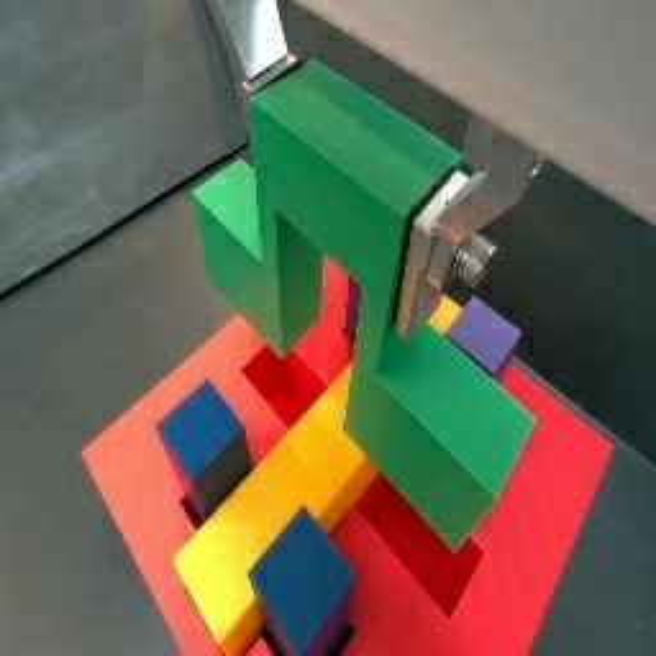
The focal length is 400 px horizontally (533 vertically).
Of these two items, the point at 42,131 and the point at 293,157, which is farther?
the point at 42,131

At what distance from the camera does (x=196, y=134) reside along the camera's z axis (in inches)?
18.90

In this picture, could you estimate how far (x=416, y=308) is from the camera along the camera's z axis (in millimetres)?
117

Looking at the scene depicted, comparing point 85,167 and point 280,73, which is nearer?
point 280,73

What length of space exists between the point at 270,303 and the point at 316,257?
0.082 ft

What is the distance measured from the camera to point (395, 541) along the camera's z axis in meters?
0.250

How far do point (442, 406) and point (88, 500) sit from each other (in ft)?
0.858

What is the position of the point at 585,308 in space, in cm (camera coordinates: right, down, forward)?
(19.5, -1.0, 29.1)

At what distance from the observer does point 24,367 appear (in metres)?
0.339

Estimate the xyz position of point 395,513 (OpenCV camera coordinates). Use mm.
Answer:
(48, 89, 255)

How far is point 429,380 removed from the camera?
0.454 ft

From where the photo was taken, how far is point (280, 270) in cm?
15.9

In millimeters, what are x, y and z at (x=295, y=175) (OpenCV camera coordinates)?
(-8, -35, 122)

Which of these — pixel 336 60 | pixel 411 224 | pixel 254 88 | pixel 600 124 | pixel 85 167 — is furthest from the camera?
pixel 85 167

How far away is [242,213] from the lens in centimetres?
17.6

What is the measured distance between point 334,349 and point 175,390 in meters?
0.108

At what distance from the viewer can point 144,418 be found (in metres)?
0.251

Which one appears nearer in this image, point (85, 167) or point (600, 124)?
point (600, 124)

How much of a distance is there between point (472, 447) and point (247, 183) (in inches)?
5.08

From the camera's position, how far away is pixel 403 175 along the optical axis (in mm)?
105

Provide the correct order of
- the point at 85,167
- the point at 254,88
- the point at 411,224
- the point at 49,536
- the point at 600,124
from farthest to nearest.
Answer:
the point at 85,167, the point at 49,536, the point at 254,88, the point at 411,224, the point at 600,124

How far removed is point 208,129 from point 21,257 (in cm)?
22.7

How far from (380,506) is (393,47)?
0.729 ft
